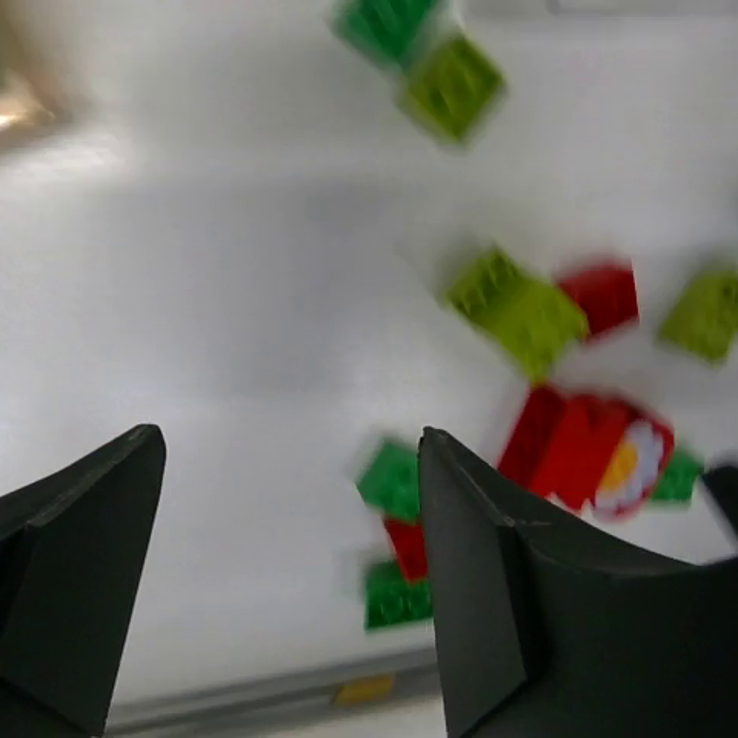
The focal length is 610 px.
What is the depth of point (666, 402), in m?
0.347
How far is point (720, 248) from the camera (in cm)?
31.5
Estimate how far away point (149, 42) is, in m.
0.225
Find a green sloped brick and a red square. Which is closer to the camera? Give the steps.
Green sloped brick: pixel (452, 88), depth ≈ 23.7 cm
Red square: pixel (603, 288), depth ≈ 28.5 cm
Compare the depths: 23.7 < 28.5
Closer: green sloped brick
